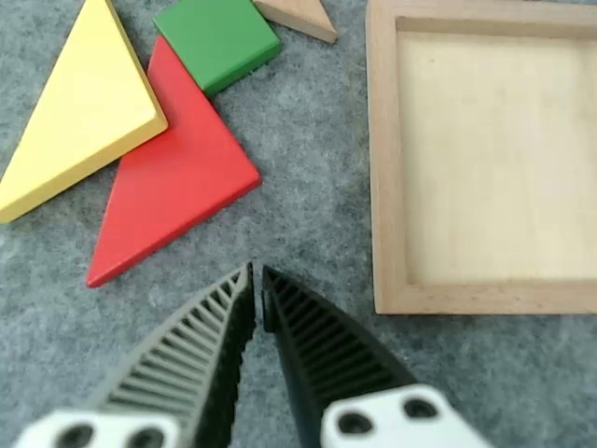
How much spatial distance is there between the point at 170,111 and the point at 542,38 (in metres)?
0.15

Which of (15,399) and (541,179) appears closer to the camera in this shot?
(15,399)

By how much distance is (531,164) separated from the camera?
16.3 centimetres

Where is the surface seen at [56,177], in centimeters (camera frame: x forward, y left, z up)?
(13.9, 7.9, 1.6)

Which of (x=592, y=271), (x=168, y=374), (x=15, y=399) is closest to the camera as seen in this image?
(x=168, y=374)

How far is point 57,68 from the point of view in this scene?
14.7 cm

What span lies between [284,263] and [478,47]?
0.383ft

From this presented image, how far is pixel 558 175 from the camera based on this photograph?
0.16 metres

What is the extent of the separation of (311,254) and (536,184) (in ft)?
0.30

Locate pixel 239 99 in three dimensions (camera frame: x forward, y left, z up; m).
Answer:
(0.162, 0.022, 0.048)

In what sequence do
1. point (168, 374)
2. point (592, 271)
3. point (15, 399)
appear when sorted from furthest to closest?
point (592, 271) → point (15, 399) → point (168, 374)

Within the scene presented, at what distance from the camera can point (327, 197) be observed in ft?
0.51

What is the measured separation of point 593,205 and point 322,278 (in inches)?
4.26

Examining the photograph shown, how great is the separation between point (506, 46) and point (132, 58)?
144 mm

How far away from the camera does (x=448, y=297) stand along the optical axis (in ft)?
0.48

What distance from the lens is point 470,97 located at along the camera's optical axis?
0.17 meters

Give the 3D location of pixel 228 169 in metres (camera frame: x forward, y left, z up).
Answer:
(0.148, 0.024, 0.020)

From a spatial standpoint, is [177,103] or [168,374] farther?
[177,103]

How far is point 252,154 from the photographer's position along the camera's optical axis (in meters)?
0.16

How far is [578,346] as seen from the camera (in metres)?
0.15

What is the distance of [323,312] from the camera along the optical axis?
113mm

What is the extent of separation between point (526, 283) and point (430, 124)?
68mm
